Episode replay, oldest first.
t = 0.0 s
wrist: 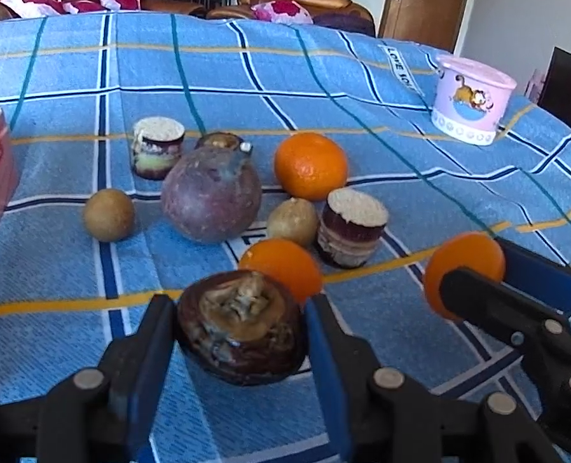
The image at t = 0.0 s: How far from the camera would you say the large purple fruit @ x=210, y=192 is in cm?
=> approx. 17.0 cm
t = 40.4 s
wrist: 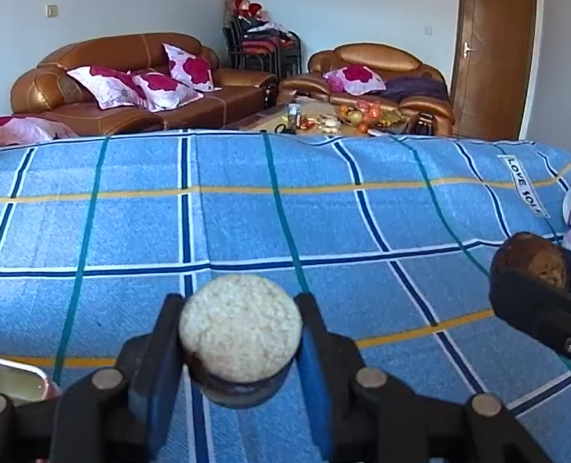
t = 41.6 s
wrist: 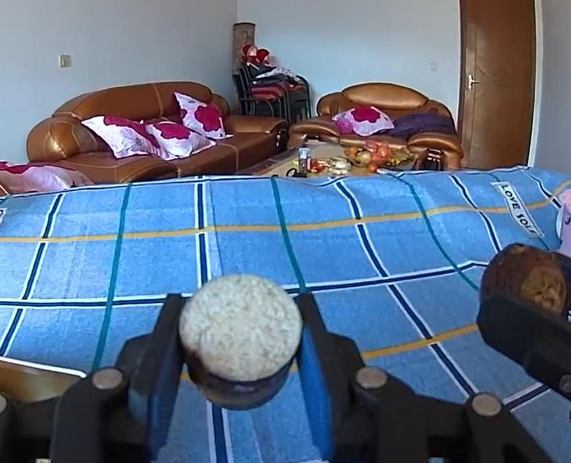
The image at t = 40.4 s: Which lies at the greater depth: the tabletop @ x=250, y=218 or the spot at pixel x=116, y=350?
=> the tabletop @ x=250, y=218
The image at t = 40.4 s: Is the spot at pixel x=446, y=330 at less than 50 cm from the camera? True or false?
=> true
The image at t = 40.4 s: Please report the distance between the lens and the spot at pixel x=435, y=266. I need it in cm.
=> approx. 29.9 cm
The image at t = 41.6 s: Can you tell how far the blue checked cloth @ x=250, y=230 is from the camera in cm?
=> approx. 36.2 cm
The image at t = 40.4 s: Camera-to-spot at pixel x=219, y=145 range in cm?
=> approx. 35.4 cm
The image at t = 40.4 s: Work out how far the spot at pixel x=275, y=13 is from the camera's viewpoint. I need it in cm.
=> approx. 387.5 cm
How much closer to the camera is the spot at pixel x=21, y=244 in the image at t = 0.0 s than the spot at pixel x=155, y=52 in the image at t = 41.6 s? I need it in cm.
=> 286.3 cm
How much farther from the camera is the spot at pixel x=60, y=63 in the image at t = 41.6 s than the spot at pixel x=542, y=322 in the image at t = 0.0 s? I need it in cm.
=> 207.0 cm
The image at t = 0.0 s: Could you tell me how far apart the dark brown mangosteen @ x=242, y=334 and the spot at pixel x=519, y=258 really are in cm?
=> approx. 12.9 cm
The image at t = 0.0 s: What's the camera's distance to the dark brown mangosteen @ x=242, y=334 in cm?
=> approx. 10.4 cm
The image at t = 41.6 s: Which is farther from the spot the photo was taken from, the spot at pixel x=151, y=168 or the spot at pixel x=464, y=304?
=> the spot at pixel x=151, y=168
